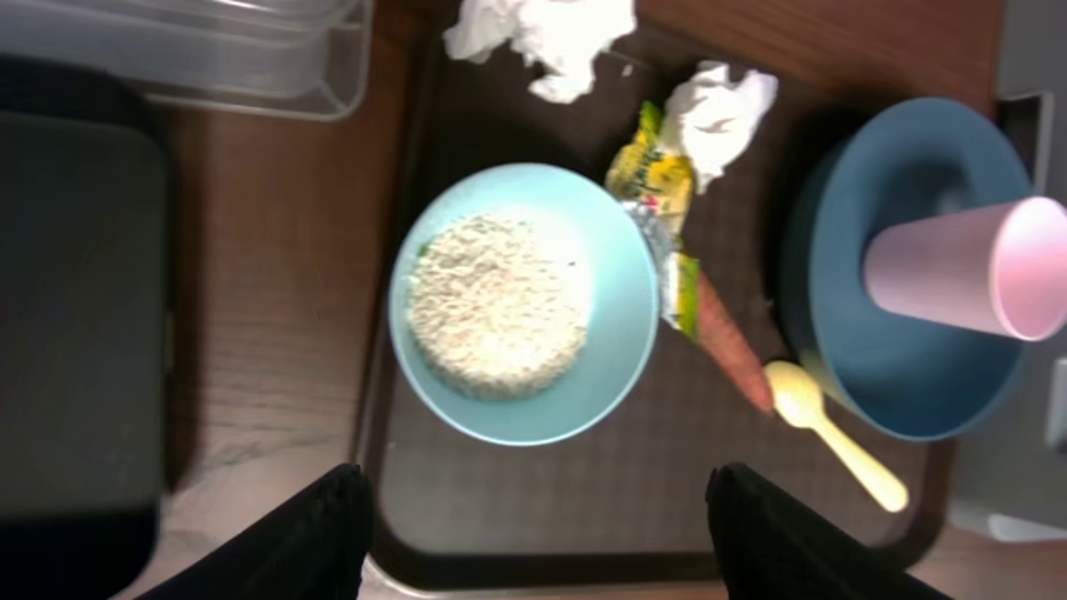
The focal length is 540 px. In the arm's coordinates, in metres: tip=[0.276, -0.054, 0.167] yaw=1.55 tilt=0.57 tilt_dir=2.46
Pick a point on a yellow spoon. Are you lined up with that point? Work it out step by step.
Yellow spoon: at (797, 394)
Going straight down, the gripper lands at: (413, 377)
Gap right in the image ≈ 0.233 m
Gap up in the image ≈ -0.024 m
Image right, in the arm's axes = (cos(yaw), sin(yaw)) = (cos(1.55), sin(1.55)) = (0.021, 1.000)
Image up, in the arm's axes = (-sin(yaw), cos(yaw)) = (-1.000, 0.021)
Move = gap right * image right + gap up * image up = 0.233 * (0.021, 1.000) + (-0.024) * (-1.000, 0.021) = (0.029, 0.232) m
Target = tip + move = (0.276, -0.054) + (0.029, 0.232) = (0.305, 0.178) m
Distance to move = sqrt(0.029^2 + 0.232^2) = 0.234 m
Lined up (within 0.02 m)? 0.234 >= 0.02, so no
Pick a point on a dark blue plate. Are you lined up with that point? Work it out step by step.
Dark blue plate: at (921, 374)
Going straight down, the gripper lands at: (413, 377)
Gap right in the image ≈ 0.337 m
Gap up in the image ≈ -0.016 m
Image right, in the arm's axes = (cos(yaw), sin(yaw)) = (cos(1.55), sin(1.55)) = (0.021, 1.000)
Image up, in the arm's axes = (-sin(yaw), cos(yaw)) = (-1.000, 0.021)
Move = gap right * image right + gap up * image up = 0.337 * (0.021, 1.000) + (-0.016) * (-1.000, 0.021) = (0.023, 0.337) m
Target = tip + move = (0.276, -0.054) + (0.023, 0.337) = (0.299, 0.283) m
Distance to move = sqrt(0.023^2 + 0.337^2) = 0.338 m
Lined up (within 0.02 m)? 0.338 >= 0.02, so no
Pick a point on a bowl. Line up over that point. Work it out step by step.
Bowl: at (536, 190)
Going straight down, the gripper lands at: (413, 377)
Gap right in the image ≈ 0.053 m
Gap up in the image ≈ 0.080 m
Image right, in the arm's axes = (cos(yaw), sin(yaw)) = (cos(1.55), sin(1.55)) = (0.021, 1.000)
Image up, in the arm's axes = (-sin(yaw), cos(yaw)) = (-1.000, 0.021)
Move = gap right * image right + gap up * image up = 0.053 * (0.021, 1.000) + 0.080 * (-1.000, 0.021) = (-0.079, 0.055) m
Target = tip + move = (0.276, -0.054) + (-0.079, 0.055) = (0.197, 0.001) m
Distance to move = sqrt((-0.079)^2 + 0.055^2) = 0.096 m
Lined up before the move (within 0.02 m)? 0.096 >= 0.02, so no
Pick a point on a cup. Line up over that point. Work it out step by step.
Cup: at (964, 269)
Going straight down, the gripper lands at: (413, 377)
Gap right in the image ≈ 0.281 m
Gap up in the image ≈ 0.051 m
Image right, in the arm's axes = (cos(yaw), sin(yaw)) = (cos(1.55), sin(1.55)) = (0.021, 1.000)
Image up, in the arm's axes = (-sin(yaw), cos(yaw)) = (-1.000, 0.021)
Move = gap right * image right + gap up * image up = 0.281 * (0.021, 1.000) + 0.051 * (-1.000, 0.021) = (-0.045, 0.282) m
Target = tip + move = (0.276, -0.054) + (-0.045, 0.282) = (0.231, 0.228) m
Distance to move = sqrt((-0.045)^2 + 0.282^2) = 0.286 m
Lined up before the move (within 0.02 m)? 0.286 >= 0.02, so no
